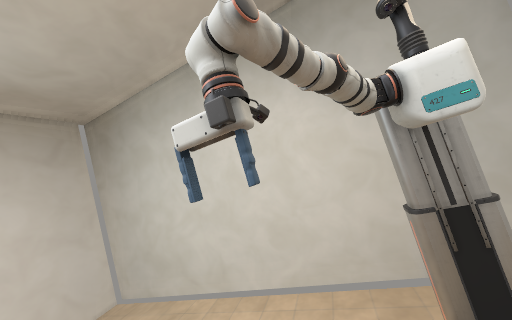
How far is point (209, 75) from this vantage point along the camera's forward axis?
27.4 cm

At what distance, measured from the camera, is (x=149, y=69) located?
220.4cm

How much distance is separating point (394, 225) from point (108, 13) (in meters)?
2.842

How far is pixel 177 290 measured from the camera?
2406mm

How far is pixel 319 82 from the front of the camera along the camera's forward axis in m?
0.368

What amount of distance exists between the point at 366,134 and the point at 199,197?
5.617ft

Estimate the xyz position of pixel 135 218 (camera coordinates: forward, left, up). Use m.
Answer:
(2.637, 1.662, -0.807)

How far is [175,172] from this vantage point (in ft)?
7.799

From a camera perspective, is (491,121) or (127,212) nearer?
(491,121)

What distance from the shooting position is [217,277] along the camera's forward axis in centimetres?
219.7

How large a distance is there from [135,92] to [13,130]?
139.7 cm

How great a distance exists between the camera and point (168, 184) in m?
2.420

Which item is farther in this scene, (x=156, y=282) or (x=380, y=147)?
(x=156, y=282)

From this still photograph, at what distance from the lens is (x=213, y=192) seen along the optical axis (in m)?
2.192

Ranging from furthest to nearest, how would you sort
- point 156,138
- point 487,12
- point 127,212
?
point 127,212 → point 156,138 → point 487,12

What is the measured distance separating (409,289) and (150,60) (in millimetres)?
3163

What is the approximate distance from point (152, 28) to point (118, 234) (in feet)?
8.874

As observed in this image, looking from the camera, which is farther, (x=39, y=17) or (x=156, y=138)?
(x=156, y=138)

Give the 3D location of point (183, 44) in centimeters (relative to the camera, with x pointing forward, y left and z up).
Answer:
(199.0, 75.5, 120.2)

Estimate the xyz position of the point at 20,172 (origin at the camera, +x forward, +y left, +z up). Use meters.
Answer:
(2.201, 2.712, -0.144)

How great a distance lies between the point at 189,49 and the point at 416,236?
0.939m

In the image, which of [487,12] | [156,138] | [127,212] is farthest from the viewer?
[127,212]

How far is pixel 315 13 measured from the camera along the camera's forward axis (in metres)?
1.768
